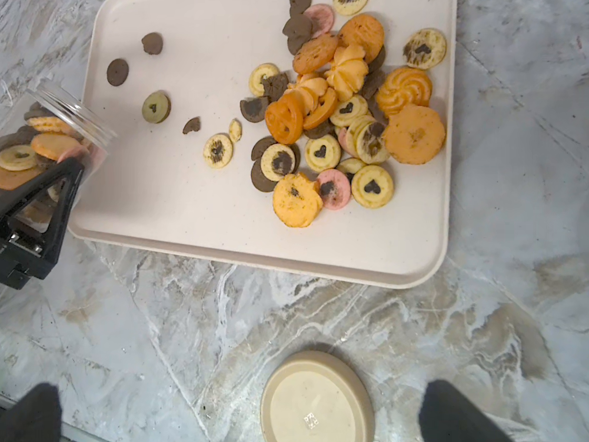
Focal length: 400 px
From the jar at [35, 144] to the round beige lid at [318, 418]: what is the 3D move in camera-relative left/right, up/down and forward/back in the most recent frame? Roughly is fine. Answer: Right by 217 mm, down by 185 mm, back by 26 mm
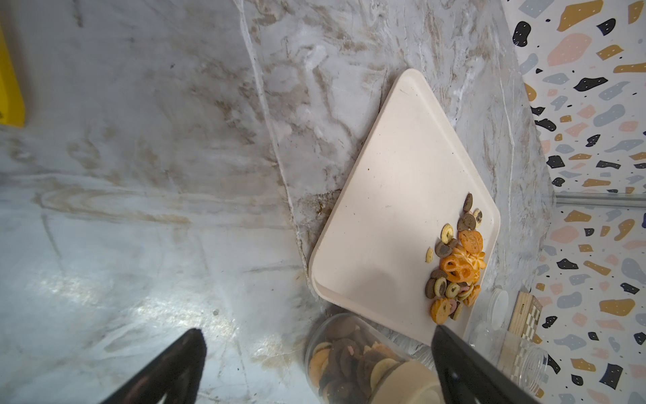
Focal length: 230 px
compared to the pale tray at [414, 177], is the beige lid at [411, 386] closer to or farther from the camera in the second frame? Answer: Closer
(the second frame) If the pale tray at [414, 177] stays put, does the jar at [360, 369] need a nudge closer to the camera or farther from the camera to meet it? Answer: Farther
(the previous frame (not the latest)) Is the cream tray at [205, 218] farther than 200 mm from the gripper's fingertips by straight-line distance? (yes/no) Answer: Yes
